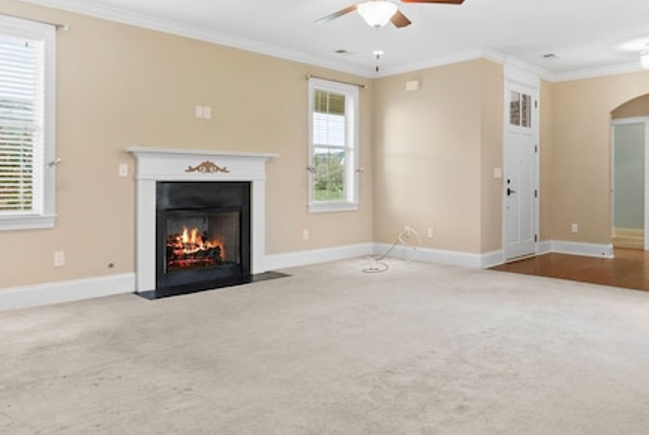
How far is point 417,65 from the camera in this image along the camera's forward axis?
6.88 metres

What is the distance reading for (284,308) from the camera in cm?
454

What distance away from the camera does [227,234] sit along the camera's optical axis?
19.9ft

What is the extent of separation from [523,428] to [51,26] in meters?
4.83

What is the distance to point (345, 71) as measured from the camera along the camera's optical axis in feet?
23.3

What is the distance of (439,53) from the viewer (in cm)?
640

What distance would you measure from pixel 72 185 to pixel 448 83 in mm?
4534

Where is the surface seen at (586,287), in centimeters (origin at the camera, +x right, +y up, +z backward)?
(273, -72, -529)

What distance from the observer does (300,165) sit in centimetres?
665

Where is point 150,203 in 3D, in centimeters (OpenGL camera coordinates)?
(-174, 15, -528)

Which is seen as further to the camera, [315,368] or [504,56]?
[504,56]

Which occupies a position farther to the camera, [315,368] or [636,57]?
[636,57]

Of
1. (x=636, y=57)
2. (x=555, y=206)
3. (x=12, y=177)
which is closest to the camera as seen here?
(x=12, y=177)

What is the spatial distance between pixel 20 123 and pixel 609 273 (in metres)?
6.33

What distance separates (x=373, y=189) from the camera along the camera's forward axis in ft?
24.9

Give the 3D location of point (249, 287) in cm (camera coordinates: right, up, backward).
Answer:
(-76, -71, -542)

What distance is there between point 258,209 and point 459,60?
3.16 m

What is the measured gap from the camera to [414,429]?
2.36 meters

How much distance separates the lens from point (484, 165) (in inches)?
251

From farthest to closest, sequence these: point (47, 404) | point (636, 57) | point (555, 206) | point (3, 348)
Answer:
1. point (555, 206)
2. point (636, 57)
3. point (3, 348)
4. point (47, 404)

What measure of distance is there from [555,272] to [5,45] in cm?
611

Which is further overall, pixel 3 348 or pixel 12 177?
pixel 12 177

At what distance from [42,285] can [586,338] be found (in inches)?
176
